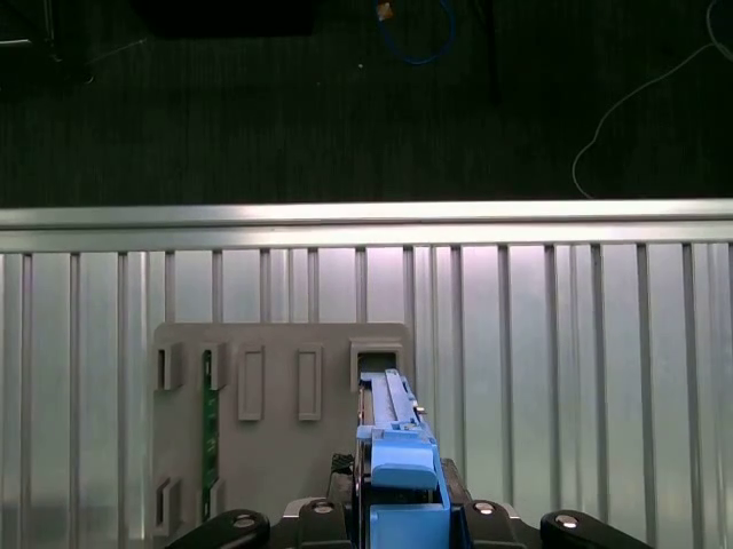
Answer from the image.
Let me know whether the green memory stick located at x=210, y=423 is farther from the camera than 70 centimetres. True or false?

False

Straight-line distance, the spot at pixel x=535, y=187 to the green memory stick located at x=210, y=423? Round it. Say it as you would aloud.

One hundred nine centimetres

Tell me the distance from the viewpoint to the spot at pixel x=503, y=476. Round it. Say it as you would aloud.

Thirty-seven centimetres

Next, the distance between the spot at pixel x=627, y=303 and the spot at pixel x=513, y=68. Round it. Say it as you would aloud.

One hundred four centimetres

